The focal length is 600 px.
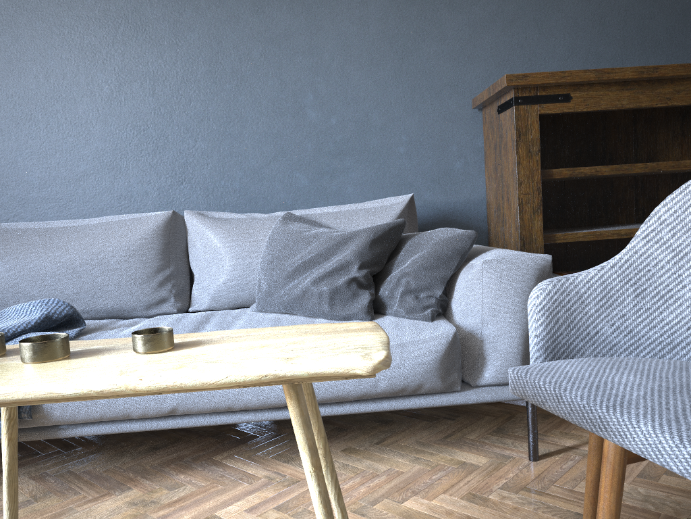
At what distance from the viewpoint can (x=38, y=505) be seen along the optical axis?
1646 mm

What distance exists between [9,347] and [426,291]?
1.11 m

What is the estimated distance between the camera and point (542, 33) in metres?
2.48

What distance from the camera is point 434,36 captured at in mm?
2463

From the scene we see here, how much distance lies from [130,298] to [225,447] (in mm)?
626

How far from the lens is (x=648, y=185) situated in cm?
251

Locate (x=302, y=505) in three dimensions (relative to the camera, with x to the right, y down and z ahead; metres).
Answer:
(-0.11, 0.61, 1.54)

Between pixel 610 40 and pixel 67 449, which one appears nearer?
pixel 67 449

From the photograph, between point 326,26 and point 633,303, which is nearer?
point 633,303

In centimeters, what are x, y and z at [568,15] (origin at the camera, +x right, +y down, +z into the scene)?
(92, -105, 248)

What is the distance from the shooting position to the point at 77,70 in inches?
95.1

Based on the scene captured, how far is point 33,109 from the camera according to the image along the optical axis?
242 cm

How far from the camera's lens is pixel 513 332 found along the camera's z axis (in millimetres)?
1656

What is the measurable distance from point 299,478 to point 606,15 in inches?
86.4

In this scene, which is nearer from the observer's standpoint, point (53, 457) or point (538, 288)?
point (538, 288)

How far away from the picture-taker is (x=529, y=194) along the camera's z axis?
2.11 m

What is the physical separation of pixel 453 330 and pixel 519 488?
439 millimetres

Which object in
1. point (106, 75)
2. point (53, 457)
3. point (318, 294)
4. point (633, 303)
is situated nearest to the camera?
point (633, 303)

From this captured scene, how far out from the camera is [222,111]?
8.05 ft

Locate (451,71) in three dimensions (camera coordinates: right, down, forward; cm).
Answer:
(44, -82, 248)

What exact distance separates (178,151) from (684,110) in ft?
6.91

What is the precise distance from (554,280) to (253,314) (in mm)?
1070

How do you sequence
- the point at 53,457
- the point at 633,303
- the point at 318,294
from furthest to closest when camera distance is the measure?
the point at 53,457 → the point at 318,294 → the point at 633,303
